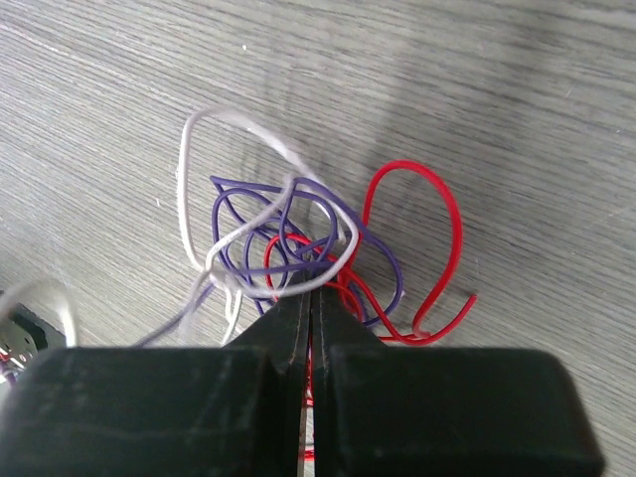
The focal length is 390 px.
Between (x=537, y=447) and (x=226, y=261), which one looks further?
(x=226, y=261)

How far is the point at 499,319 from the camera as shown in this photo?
123 mm

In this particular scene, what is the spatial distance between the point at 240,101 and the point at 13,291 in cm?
28.5

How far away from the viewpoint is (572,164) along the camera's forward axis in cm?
9.4

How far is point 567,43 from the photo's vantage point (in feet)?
0.278

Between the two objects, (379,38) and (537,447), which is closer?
(537,447)

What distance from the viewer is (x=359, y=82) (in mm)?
110

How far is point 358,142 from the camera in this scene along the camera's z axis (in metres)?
0.118

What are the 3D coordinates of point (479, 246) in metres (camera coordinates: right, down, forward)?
(0.047, 0.003, 0.115)

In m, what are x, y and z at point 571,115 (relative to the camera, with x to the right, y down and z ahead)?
(0.059, -0.029, 0.090)

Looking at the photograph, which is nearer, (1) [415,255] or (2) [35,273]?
(1) [415,255]

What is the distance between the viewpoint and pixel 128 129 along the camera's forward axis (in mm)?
163

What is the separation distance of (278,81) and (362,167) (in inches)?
1.47

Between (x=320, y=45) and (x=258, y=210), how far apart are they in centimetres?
6.3

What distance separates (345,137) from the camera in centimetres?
11.9

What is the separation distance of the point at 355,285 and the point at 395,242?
2.3 centimetres

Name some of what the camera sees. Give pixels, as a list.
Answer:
- cables [298,248]

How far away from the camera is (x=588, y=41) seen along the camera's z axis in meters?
0.083
